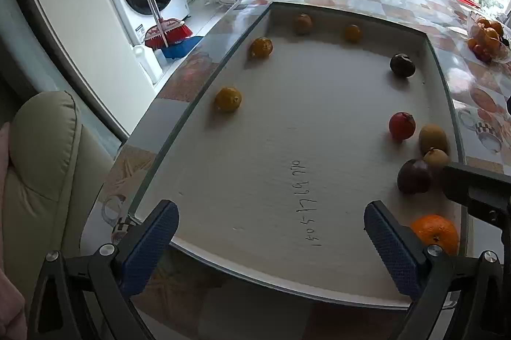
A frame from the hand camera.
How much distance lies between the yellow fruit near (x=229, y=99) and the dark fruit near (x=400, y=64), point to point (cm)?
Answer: 17.8 cm
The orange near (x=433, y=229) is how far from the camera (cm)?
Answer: 9.9 cm
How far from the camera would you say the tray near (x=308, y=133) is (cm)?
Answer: 18.1 cm
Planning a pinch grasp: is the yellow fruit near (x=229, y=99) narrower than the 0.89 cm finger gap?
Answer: no
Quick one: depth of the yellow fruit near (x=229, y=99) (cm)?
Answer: 19.0 cm
